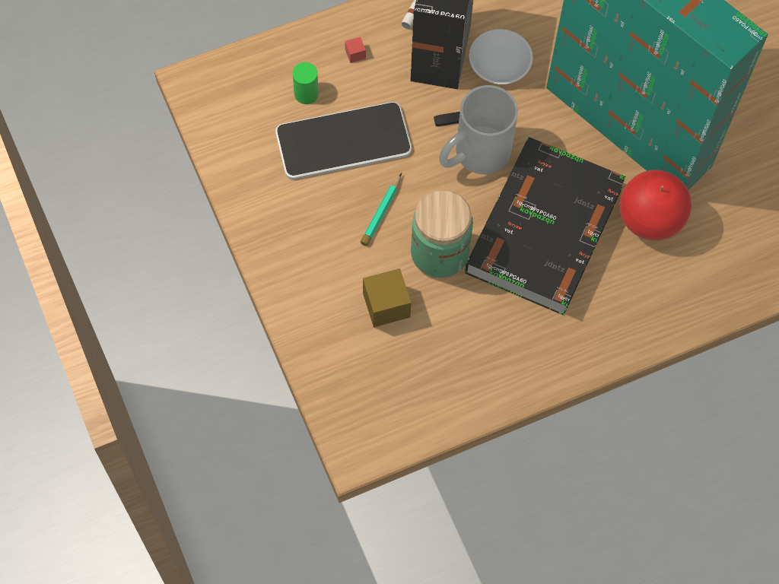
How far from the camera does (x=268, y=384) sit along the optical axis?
283.6 cm

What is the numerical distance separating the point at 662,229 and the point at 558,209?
4.88 inches

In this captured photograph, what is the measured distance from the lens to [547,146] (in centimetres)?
192.5

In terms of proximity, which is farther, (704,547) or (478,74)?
(704,547)

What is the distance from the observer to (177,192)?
9.785 feet

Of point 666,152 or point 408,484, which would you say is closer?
point 666,152

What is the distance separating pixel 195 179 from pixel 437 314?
1.222m

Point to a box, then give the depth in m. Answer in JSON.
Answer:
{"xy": [656, 76], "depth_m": 1.776}

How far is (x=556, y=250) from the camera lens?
1.871 meters

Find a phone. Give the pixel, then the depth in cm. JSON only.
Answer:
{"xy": [343, 140], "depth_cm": 194.9}

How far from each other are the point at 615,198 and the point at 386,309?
0.311 metres

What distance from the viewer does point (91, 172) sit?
9.831ft

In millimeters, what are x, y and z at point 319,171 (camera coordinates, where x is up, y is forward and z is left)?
(146, 1933, 85)

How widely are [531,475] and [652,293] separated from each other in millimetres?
949

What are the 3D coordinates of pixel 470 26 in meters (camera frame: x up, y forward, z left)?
(0.335, 2.018, -0.102)

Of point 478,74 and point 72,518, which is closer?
point 478,74

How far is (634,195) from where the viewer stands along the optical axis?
1.858 metres

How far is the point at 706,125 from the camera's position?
177.1 cm

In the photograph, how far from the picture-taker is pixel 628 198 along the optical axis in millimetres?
1864
